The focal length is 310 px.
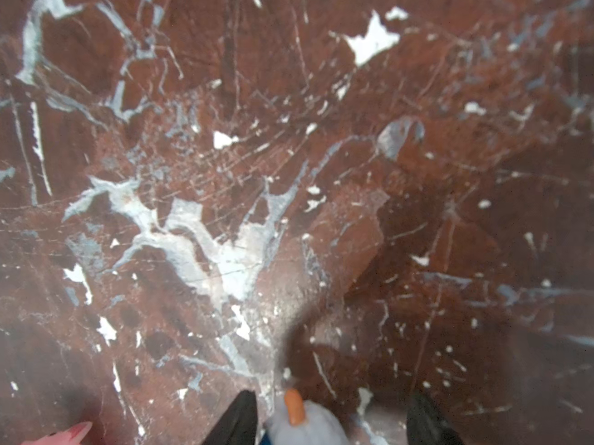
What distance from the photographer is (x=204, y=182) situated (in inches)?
4.06

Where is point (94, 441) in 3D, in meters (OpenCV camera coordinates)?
(-0.097, 0.100, 0.158)

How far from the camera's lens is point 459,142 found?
73mm

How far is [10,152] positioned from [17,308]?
69mm

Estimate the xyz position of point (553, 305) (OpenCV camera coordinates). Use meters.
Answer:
(0.066, 0.020, 0.072)

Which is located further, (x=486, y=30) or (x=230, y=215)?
(x=230, y=215)

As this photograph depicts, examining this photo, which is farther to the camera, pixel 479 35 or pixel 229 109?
pixel 229 109

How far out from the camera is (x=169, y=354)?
12.6 centimetres

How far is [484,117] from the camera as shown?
0.229 ft

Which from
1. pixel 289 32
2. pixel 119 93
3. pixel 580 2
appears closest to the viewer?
pixel 580 2

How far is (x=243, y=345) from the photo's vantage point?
111 mm

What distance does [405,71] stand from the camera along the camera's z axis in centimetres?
7.4

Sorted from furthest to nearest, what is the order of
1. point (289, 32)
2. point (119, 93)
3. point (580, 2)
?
point (119, 93) → point (289, 32) → point (580, 2)

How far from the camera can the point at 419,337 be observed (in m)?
0.087

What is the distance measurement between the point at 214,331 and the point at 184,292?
0.68 inches

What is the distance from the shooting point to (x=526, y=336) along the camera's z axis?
0.075m

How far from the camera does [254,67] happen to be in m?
0.089

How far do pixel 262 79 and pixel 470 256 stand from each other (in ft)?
0.240

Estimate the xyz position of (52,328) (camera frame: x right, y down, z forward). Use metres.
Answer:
(-0.109, 0.045, 0.149)

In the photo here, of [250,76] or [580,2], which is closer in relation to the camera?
[580,2]

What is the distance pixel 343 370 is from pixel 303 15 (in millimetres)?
98

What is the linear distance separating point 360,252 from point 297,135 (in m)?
0.036
